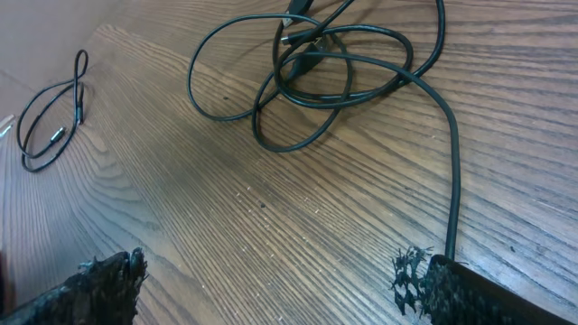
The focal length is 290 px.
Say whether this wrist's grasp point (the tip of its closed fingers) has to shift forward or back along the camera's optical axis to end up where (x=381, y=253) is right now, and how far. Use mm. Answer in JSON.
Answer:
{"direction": "forward", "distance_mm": 72}

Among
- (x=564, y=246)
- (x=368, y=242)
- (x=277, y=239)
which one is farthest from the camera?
(x=277, y=239)

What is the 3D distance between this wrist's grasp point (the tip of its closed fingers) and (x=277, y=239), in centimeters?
11.1

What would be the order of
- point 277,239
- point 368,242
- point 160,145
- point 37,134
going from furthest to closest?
point 37,134 → point 160,145 → point 277,239 → point 368,242

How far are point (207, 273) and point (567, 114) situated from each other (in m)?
0.244

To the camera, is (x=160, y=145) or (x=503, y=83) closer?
(x=503, y=83)

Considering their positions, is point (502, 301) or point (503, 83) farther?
point (503, 83)

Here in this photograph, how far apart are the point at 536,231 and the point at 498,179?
0.030 meters

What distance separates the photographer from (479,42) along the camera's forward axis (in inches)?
7.77

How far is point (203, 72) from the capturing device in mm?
355

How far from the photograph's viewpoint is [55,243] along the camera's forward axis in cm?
34.4

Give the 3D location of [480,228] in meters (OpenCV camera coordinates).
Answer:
(0.100, 0.035, 0.149)

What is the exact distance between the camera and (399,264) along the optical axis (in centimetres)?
16.0

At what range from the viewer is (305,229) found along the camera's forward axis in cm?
19.7

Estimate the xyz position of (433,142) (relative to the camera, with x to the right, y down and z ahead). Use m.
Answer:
(0.092, -0.012, 0.181)

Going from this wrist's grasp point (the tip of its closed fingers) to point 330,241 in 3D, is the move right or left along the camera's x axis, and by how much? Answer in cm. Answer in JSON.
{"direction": "right", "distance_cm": 2.8}

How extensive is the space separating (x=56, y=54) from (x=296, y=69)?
2.341ft

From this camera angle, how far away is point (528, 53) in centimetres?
17.8

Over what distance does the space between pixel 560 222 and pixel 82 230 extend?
411 mm

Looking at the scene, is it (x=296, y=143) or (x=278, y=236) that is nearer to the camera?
(x=278, y=236)

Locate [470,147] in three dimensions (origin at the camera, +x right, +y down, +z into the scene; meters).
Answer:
(0.107, -0.008, 0.170)

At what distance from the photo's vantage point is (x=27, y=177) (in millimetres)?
481

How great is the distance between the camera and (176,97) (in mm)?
359

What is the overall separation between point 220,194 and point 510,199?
0.198 metres

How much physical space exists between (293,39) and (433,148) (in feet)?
0.518

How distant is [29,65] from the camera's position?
660 millimetres

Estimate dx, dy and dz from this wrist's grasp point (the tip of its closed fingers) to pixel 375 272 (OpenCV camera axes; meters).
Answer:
(0.050, 0.028, 0.069)
